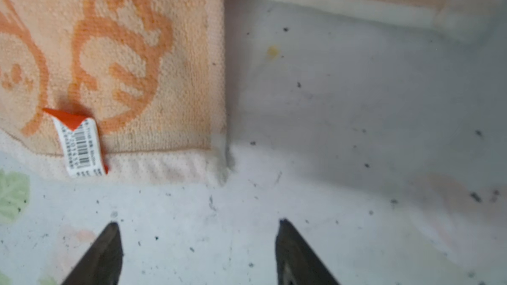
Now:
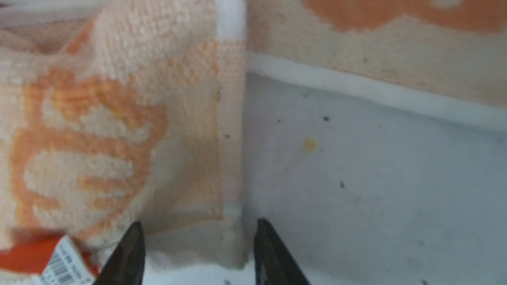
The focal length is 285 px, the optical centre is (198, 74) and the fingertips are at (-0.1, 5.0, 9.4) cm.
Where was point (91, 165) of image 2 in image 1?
[120, 54]
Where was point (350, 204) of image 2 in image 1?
[306, 101]
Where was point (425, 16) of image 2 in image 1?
out of view
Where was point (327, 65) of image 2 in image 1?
out of view
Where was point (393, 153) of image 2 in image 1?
[339, 55]
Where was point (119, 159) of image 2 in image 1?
[137, 55]
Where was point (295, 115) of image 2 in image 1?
[261, 27]
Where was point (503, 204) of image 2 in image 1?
[431, 95]
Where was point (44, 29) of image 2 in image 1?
out of view
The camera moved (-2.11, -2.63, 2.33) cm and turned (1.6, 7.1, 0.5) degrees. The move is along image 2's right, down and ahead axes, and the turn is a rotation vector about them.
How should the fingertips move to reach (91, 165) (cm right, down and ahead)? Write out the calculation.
Match in image 1: (120, 54)
Lens distortion: small
Without the rotation = (120, 54) rotated by (-1.6, -7.1, -0.5) degrees = (81, 62)
Parallax in y = 62 - 165 = -103 px
Pixels from centre = 62 - 74 = -12 px
Depth = (focal length * move down - pixels from centre * move ahead) / parallax = (285 * (-2.63) - (-12) * 2.33) / (-103) = (-749.55 - (-27.96)) / (-103) = -721.59 / (-103) = 7.0 cm
Right of the camera = (x - centre x) * depth / focal length = (91 - 198) * 7.0 / 285 = -2.6 cm
Down from the camera = (y - centre y) * depth / focal length = (165 - 74) * 7.0 / 285 = 2.2 cm
Offset = (right, down, depth) - fingertips = (-2.6, 2.2, 7.0) - (-0.1, 5.0, 9.4) = (-2.5, -2.8, -2.4) cm
Would closing now pinch that exact spot? no
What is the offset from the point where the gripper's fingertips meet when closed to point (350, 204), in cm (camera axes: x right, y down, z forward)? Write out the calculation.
Match in image 1: (306, 101)
Lens distortion: small
Without the rotation = (306, 101) rotated by (-1.6, -7.1, -0.5) degrees = (268, 107)
Parallax in y = 107 - 204 = -97 px
Pixels from centre = 107 - 74 = 33 px
Depth = (focal length * move down - pixels from centre * move ahead) / parallax = (285 * (-2.63) - 33 * 2.33) / (-97) = (-749.55 - 76.89) / (-97) = -826.44 / (-97) = 8.5 cm
Right of the camera: about 4.6 cm
Down from the camera: about 3.6 cm
Offset = (right, down, depth) - fingertips = (4.6, 3.6, 8.5) - (-0.1, 5.0, 9.4) = (4.7, -1.4, -0.9) cm
Would closing now pinch that exact spot? maybe
